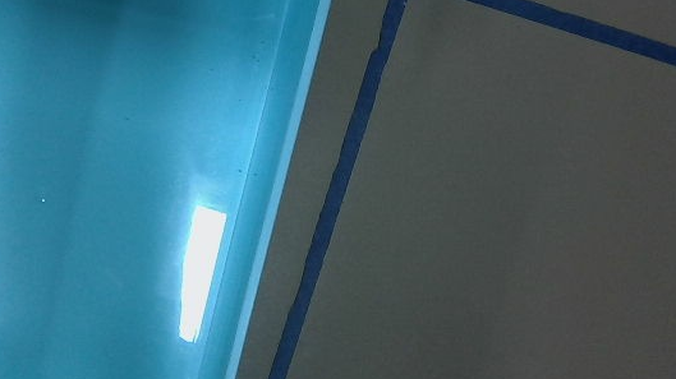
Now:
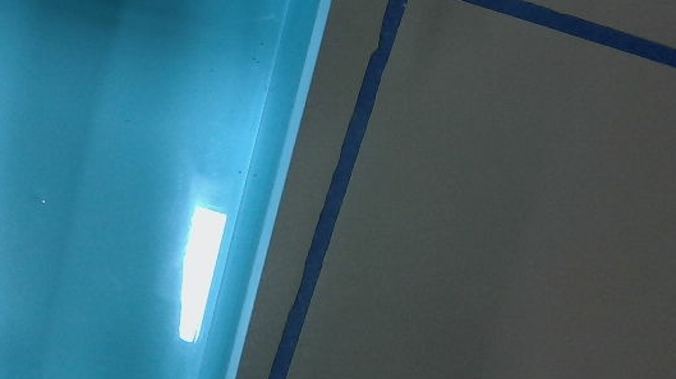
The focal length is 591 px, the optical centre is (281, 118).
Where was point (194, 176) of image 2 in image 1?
[194, 175]
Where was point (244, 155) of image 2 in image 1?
[244, 153]
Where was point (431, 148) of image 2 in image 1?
[431, 147]
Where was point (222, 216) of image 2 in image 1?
[222, 215]
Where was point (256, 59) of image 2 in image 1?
[256, 58]
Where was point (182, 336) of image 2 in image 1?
[182, 335]
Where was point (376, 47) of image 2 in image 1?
[376, 46]
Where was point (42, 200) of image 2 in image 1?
[42, 199]
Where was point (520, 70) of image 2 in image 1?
[521, 69]
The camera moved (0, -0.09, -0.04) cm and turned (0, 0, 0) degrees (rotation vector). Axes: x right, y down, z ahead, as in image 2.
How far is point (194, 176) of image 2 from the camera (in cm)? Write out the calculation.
Match in image 1: (194, 175)
Lens distortion: small
Corrected for the turn = (194, 175) rotated by (0, 0, 0) degrees = (194, 175)
Disparity in y = 175 − 176 = -1 px, too small to triangulate
Estimated depth ≈ 33.8 cm
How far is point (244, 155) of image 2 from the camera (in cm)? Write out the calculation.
Match in image 1: (244, 153)
Lens distortion: small
Corrected for the turn = (244, 153) rotated by (0, 0, 0) degrees = (244, 153)
Disparity in y = 153 − 155 = -2 px, too small to triangulate
Estimated depth ≈ 33.9 cm
